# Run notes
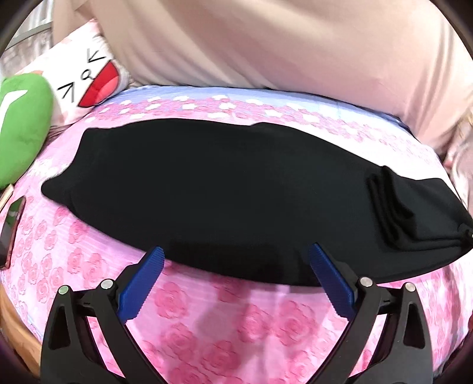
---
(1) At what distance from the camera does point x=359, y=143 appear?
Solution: approx. 0.314 meters
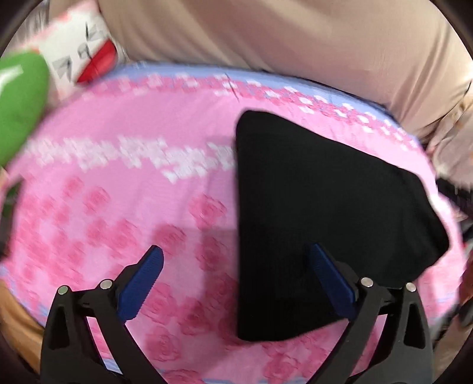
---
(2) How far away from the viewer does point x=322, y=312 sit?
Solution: approx. 0.113 meters
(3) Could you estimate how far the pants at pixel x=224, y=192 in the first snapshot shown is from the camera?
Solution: approx. 0.182 meters
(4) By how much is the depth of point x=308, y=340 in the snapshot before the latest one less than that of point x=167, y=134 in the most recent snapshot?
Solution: 0.148 meters
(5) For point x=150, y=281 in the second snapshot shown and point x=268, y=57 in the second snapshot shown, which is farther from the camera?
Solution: point x=268, y=57 in the second snapshot shown
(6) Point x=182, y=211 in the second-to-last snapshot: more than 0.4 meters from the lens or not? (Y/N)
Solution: N
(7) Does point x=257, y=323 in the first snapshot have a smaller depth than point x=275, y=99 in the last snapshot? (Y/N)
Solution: Y
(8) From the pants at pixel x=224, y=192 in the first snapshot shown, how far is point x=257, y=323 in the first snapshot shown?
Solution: approx. 0.127 meters
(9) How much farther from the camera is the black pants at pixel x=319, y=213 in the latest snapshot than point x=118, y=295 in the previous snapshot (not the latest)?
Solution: 0.096 meters
